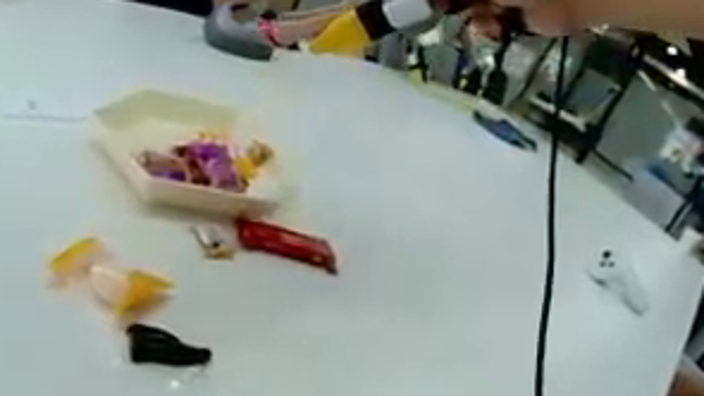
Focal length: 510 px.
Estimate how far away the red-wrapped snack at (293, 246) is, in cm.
44.5
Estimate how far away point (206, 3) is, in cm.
105.7
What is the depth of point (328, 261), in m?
0.438
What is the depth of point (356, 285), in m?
0.443
